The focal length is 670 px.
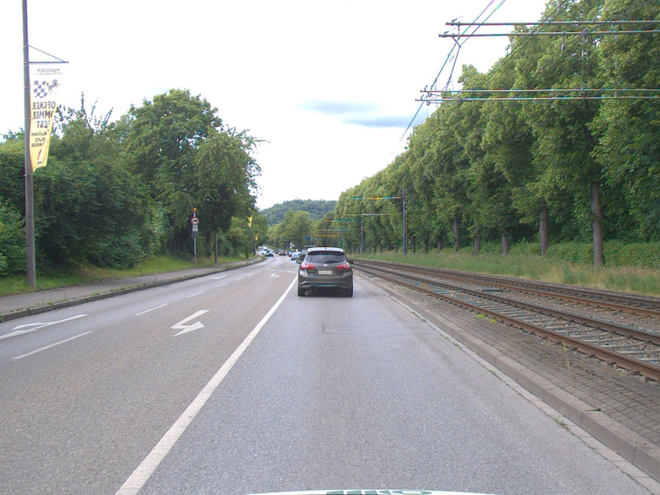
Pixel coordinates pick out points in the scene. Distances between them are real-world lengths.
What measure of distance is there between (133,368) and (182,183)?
50.2m

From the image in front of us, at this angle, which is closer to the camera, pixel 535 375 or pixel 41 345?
pixel 535 375

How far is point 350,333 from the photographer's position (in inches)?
469

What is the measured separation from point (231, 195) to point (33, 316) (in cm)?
4524

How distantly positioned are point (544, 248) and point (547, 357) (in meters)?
34.3

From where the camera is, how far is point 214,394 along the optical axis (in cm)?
687

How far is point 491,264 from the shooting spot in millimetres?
38879

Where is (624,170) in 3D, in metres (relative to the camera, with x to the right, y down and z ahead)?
(11.91, -2.96, 26.62)

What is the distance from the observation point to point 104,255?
116 ft

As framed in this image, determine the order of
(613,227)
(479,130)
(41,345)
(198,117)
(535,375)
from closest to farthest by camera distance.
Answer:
(535,375), (41,345), (613,227), (479,130), (198,117)

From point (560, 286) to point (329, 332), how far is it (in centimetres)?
1496

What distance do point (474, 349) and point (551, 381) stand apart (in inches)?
122

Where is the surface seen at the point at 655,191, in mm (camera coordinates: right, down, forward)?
(12849, -2108, 25998)

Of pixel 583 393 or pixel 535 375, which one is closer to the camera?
pixel 583 393

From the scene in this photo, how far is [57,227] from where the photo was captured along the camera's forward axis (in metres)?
27.2

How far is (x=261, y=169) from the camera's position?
194 ft

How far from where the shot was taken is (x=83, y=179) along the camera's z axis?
91.1 ft

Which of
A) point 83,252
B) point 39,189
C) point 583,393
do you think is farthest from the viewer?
point 83,252

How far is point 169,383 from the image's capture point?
295 inches

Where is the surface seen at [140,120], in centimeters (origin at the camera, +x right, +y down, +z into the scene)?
(-1722, -1098, 6079)

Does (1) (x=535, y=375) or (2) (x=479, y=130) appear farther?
(2) (x=479, y=130)

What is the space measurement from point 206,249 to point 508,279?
1945 inches

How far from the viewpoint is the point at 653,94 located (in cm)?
2383
